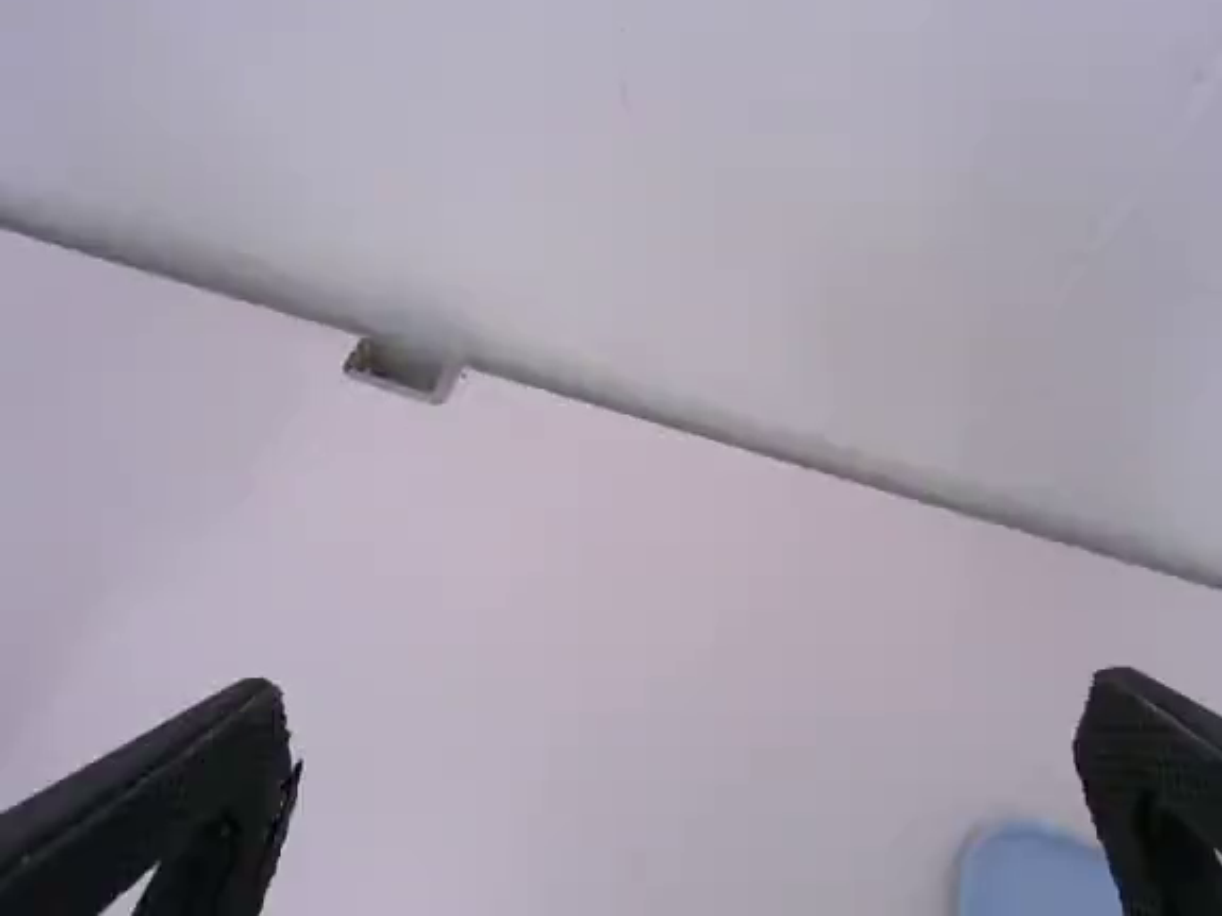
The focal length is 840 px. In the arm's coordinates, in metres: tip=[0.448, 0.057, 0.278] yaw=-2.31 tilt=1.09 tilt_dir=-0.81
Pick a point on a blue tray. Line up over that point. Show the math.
Blue tray: pixel (1031, 876)
Spot straight below the gripper: below the image
Gap right in the image ≈ 0.196 m
Gap up in the image ≈ 0.024 m
Image right, in the arm's axes = (cos(yaw), sin(yaw)) = (cos(-2.31), sin(-2.31)) = (-0.674, -0.739)
Image up, in the arm's axes = (-sin(yaw), cos(yaw)) = (0.739, -0.674)
Move = gap right × image right + gap up × image up = 0.196 × (-0.674, -0.739) + 0.024 × (0.739, -0.674) = (-0.114, -0.161) m
New position = tip + move = (0.448, 0.057) + (-0.114, -0.161) = (0.334, -0.104) m
Length of the move = √((-0.114)² + (-0.161)²) = 0.197 m
Lined up before moving (within 0.02 m)? 0.197 ≥ 0.02, so no
